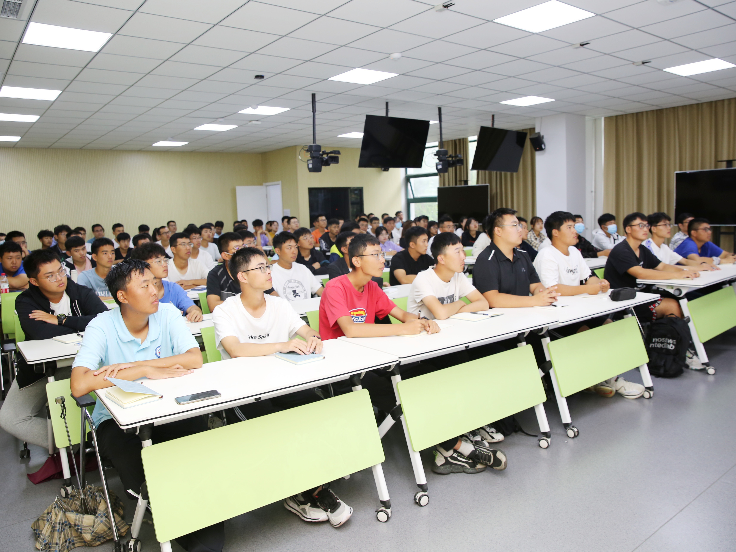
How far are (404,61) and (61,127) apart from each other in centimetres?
629

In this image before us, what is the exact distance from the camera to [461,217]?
39.0 ft

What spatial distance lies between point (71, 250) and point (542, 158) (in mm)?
7849

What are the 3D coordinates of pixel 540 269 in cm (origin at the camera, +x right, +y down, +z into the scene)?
(135, -5, 400)

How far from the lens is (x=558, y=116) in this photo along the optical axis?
30.2ft

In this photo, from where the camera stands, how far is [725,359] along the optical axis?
15.1 feet

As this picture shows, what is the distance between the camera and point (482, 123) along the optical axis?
986 cm

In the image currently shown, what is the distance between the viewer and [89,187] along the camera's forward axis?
11.5 meters

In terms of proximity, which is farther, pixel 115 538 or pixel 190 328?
pixel 190 328

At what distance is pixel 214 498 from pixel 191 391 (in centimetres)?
43

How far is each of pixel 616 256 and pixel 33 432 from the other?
4.56 meters

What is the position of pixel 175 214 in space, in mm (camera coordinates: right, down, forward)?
(-4677, -1501, 12559)

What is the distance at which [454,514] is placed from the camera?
7.91 ft

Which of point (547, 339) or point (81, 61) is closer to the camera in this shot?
point (547, 339)

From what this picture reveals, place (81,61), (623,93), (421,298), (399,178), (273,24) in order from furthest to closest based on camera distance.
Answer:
(399,178) → (623,93) → (81,61) → (273,24) → (421,298)

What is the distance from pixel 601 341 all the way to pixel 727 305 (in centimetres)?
214

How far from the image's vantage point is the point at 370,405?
8.11 ft

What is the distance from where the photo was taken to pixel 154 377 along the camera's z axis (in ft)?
7.31

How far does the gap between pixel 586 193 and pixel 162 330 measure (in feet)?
30.3

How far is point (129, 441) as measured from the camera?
2.20 meters

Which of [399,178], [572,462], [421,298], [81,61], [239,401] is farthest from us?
[399,178]

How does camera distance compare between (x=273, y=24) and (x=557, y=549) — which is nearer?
(x=557, y=549)

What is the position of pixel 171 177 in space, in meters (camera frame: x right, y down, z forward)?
(-4.71, -2.36, 12.41)
